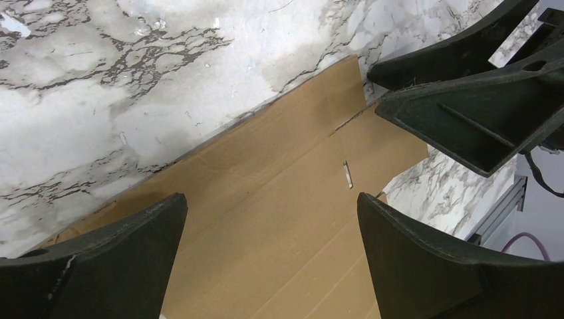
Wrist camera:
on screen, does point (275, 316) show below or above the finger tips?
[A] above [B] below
[B]
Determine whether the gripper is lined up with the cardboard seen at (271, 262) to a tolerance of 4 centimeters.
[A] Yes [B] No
[B]
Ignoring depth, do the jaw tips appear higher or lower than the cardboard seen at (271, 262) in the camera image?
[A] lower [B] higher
[B]
